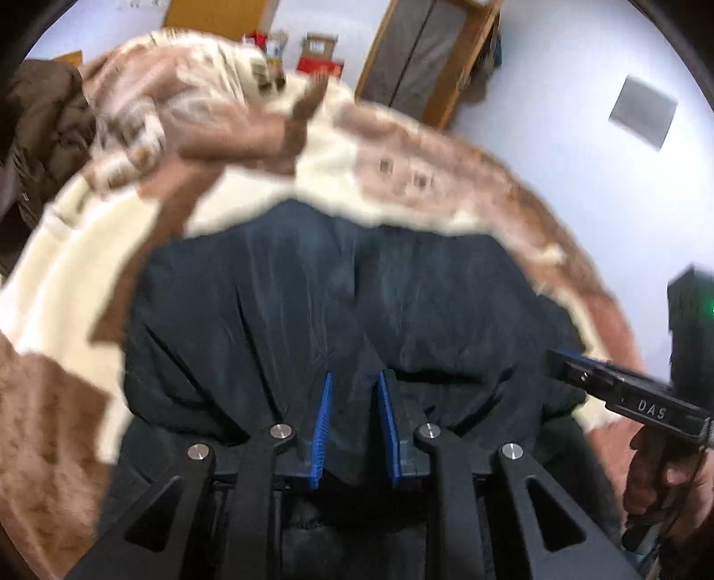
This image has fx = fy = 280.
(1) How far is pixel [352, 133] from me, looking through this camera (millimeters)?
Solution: approx. 612 mm
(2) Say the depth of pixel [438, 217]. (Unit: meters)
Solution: approx. 0.453 m
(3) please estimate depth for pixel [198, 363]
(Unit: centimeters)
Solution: approx. 12.8 cm
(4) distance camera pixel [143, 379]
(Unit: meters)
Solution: approx. 0.132 m
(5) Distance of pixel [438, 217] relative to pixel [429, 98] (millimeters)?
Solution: approx. 2845 mm
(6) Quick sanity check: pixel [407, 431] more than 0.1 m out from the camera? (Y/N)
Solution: N
